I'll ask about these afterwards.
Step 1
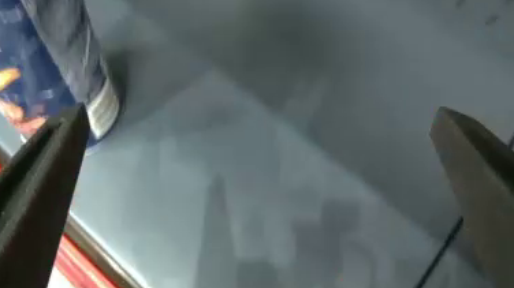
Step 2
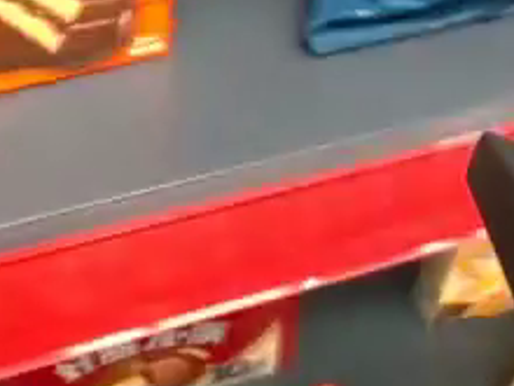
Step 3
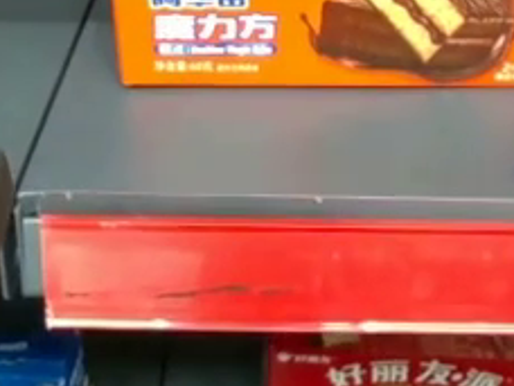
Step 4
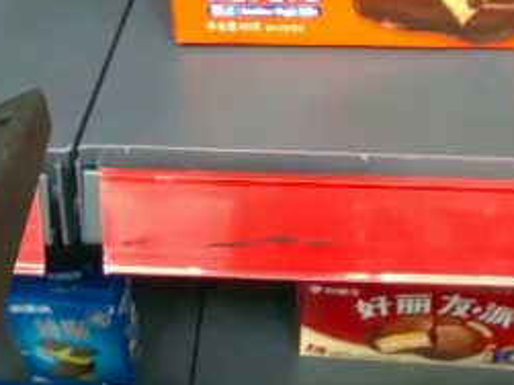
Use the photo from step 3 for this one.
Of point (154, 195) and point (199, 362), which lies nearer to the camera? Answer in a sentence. When point (154, 195) and point (199, 362) are compared by distance to the camera, the closer is point (154, 195).
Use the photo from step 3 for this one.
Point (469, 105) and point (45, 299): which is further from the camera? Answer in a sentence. Depth comparison of point (469, 105) and point (45, 299): the farther is point (469, 105).
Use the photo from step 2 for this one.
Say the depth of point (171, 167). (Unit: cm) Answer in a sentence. Point (171, 167) lies at roughly 27.0 cm from the camera.
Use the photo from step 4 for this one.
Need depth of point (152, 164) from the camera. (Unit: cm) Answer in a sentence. The z-distance from the camera to point (152, 164) is 25.4 cm.
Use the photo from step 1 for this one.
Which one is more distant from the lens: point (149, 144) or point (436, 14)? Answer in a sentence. Of point (149, 144) and point (436, 14), the camera is farther from point (436, 14).
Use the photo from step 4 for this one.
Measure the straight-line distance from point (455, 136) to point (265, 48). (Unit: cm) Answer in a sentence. Point (455, 136) and point (265, 48) sit about 9.4 cm from each other.
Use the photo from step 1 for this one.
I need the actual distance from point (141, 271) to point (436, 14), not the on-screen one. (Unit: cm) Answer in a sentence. distance from point (141, 271) to point (436, 14) is roughly 27.0 cm
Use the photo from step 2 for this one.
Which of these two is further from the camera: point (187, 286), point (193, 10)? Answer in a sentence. Between point (187, 286) and point (193, 10), the object deeper in the scene is point (193, 10).
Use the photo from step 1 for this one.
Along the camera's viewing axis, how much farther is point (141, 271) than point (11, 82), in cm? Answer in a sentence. The depth gap between point (11, 82) and the farther point (141, 271) is 6.9 cm.
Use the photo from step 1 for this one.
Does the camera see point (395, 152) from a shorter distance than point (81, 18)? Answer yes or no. No
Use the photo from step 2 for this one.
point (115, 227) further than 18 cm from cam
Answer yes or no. Yes
